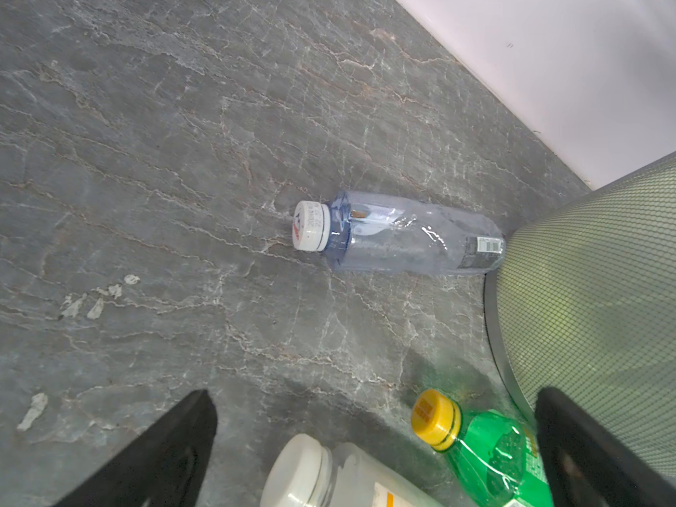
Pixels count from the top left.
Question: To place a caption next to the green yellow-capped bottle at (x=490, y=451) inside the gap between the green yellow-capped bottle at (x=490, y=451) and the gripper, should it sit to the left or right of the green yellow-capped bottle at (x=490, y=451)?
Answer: Left.

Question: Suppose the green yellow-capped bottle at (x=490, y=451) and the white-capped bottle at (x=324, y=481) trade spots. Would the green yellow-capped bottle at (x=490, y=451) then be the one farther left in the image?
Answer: Yes.

